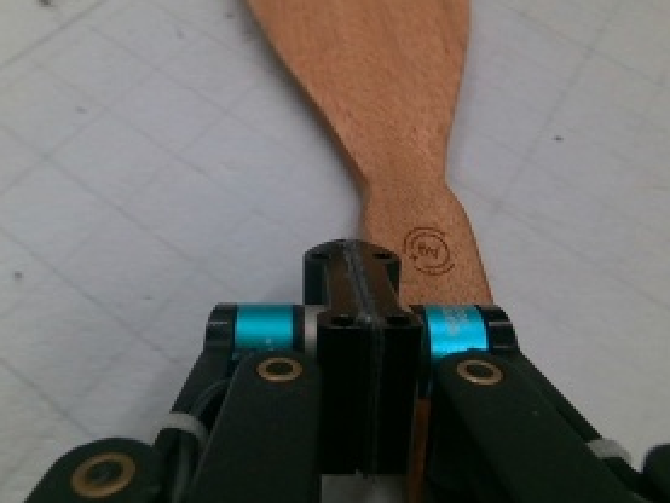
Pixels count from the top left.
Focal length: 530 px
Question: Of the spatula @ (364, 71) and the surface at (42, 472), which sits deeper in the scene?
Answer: spatula @ (364, 71)

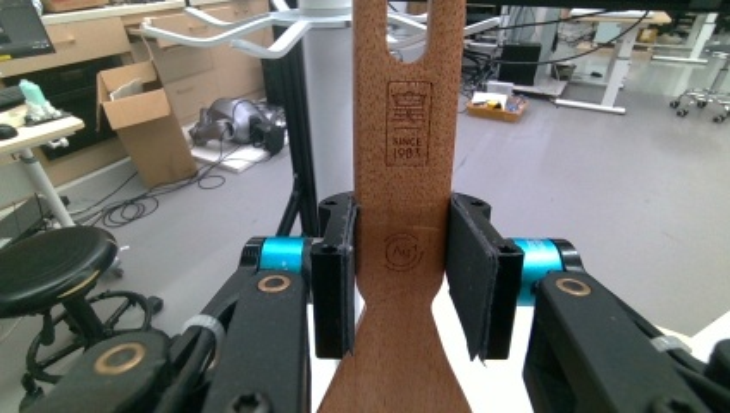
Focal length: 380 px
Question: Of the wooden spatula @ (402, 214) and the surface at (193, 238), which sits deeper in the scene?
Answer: surface at (193, 238)

